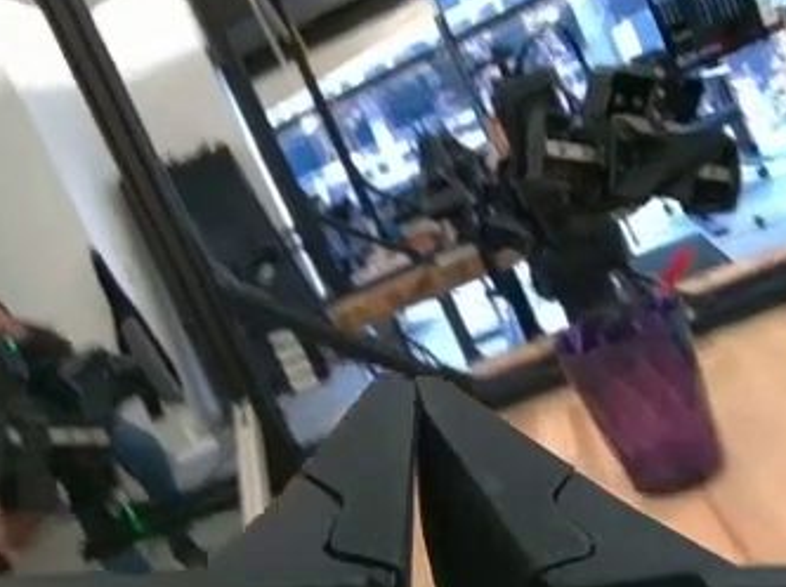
The side offset from the fingertips to the purple tumbler works out to 16.1 cm to the right.
